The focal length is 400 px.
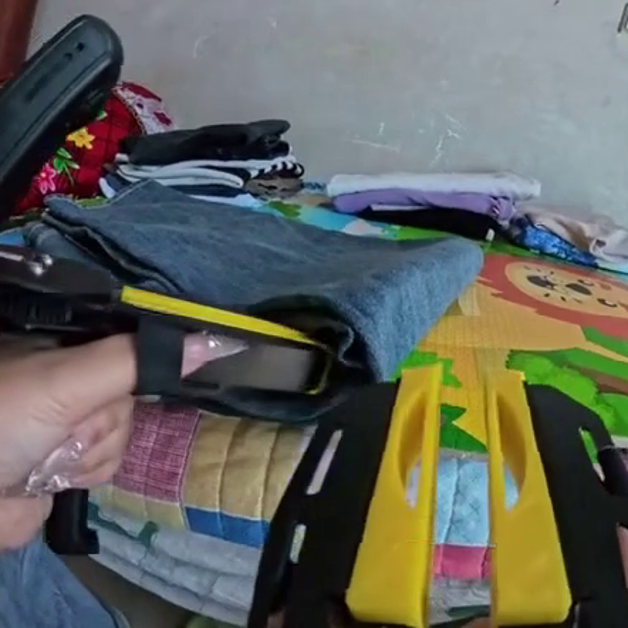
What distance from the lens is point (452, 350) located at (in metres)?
0.322

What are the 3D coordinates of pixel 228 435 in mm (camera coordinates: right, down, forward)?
(-60, 78, 263)

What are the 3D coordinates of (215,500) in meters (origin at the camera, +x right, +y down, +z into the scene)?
(-0.073, 0.119, 0.252)

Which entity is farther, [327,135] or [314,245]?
[327,135]

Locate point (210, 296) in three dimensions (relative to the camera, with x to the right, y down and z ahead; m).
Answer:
(-0.079, -0.014, 0.311)

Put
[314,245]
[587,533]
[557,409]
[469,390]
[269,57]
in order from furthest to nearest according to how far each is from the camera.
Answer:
[269,57], [314,245], [469,390], [557,409], [587,533]

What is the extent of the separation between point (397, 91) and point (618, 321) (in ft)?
3.176

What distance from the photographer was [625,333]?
373 mm

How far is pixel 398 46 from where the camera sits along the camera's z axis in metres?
1.036

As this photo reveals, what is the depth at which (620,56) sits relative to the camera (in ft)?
2.703

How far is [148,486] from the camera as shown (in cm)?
26.5

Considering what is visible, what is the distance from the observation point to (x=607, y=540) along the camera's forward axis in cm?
4.9

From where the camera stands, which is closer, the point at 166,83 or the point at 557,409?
the point at 557,409

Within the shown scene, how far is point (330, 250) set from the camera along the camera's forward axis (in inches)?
18.66

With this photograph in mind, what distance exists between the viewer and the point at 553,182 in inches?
41.08

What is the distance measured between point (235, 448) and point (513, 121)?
1.182 metres

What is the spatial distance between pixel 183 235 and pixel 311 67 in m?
0.929

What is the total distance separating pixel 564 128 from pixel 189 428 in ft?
4.090

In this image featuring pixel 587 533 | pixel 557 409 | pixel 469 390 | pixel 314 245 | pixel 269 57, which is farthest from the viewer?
pixel 269 57

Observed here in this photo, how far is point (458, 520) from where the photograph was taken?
220 millimetres

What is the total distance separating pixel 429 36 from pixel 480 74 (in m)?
0.189

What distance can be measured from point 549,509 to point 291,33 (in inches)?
54.37

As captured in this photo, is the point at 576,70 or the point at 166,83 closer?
the point at 576,70
